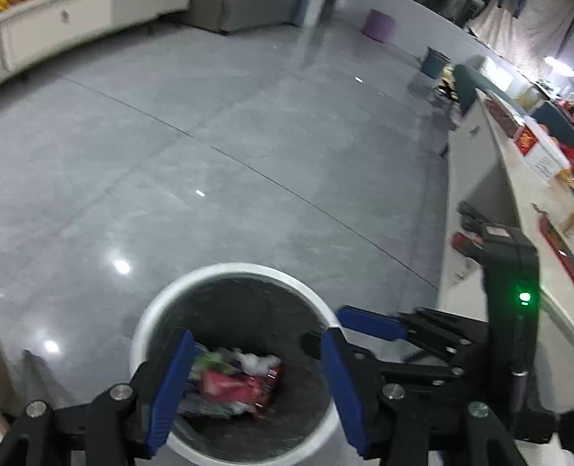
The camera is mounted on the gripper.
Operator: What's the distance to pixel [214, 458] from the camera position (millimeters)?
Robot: I'd say 228 millimeters.
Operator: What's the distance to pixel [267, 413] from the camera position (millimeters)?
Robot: I'd say 418 millimeters.
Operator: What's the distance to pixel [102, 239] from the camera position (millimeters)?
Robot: I'd say 587 millimeters.
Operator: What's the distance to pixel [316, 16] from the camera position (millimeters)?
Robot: I'd say 2232 millimeters.
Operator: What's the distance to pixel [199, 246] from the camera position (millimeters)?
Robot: I'd say 654 millimeters.
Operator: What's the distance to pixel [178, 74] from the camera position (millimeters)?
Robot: I'd say 1105 millimeters.
